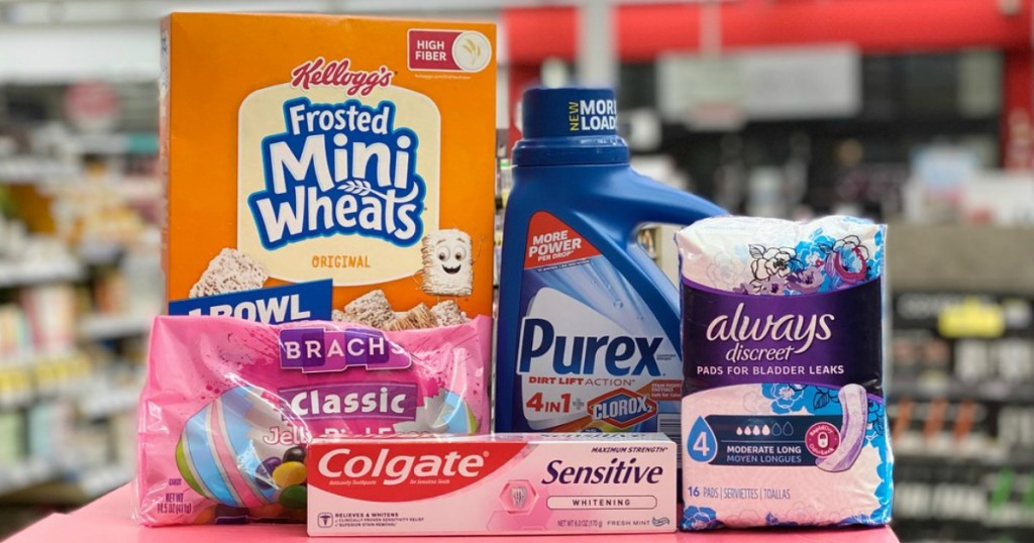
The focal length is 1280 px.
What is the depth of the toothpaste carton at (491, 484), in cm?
97.7
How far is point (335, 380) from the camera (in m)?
1.056
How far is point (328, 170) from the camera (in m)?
1.133
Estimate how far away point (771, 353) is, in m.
0.982
